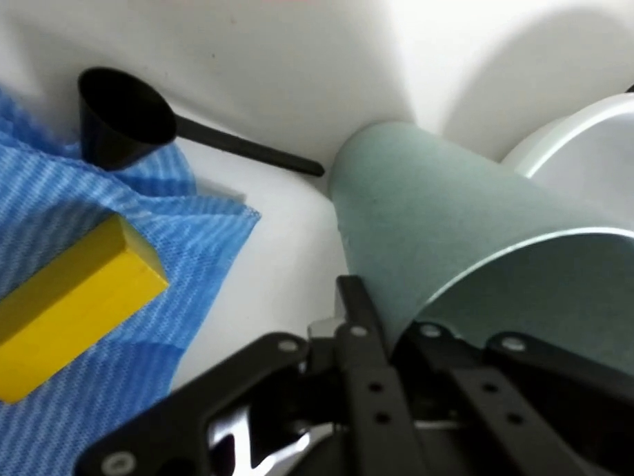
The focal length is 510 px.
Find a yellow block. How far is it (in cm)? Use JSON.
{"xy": [63, 311], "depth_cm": 19.1}
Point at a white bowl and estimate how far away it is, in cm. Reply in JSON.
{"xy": [610, 166], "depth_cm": 29.1}
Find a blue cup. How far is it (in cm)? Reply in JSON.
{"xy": [415, 201], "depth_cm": 16.3}
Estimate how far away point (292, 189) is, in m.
0.24
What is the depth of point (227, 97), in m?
0.21
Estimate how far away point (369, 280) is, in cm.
15.9
